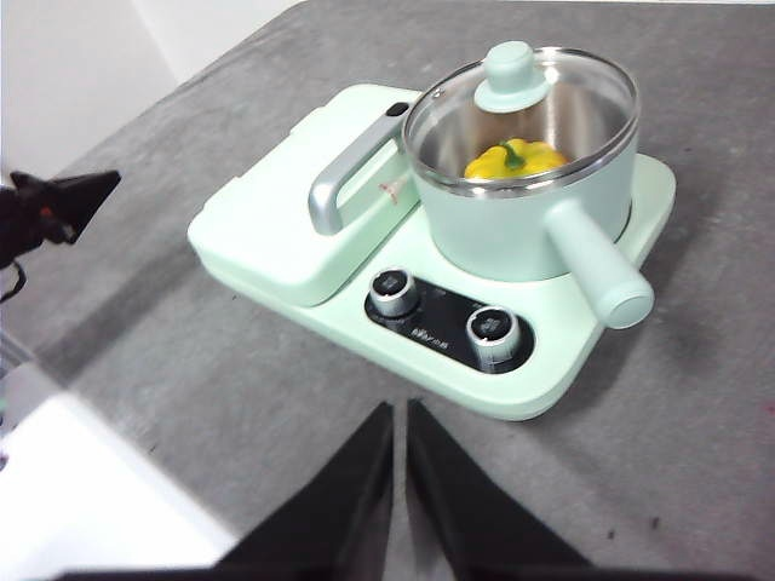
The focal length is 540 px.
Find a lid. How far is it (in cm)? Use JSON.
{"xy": [523, 102], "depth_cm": 35.2}
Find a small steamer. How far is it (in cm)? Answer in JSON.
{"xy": [515, 231], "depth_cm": 35.5}
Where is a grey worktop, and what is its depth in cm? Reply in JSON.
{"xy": [678, 413], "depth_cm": 35.7}
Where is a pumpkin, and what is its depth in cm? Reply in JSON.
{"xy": [515, 159], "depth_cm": 39.5}
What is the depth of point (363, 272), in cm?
43.8
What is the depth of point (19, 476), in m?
0.461
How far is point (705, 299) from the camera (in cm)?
40.7
